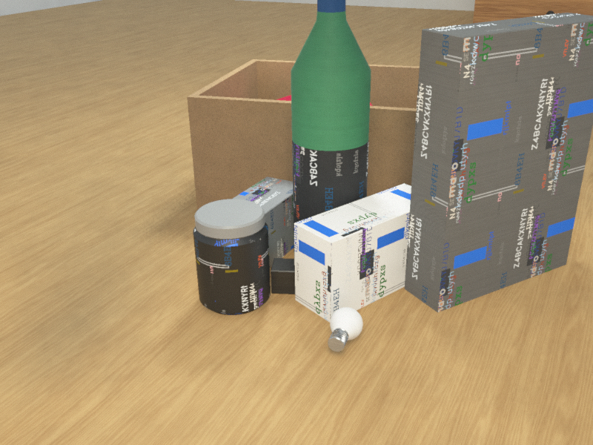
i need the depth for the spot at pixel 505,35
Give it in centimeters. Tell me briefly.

About 58.2 cm.

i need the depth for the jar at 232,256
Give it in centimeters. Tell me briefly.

About 64.6 cm.

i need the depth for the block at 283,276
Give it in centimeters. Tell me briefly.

About 70.9 cm.

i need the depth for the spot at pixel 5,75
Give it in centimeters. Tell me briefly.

About 178.9 cm.

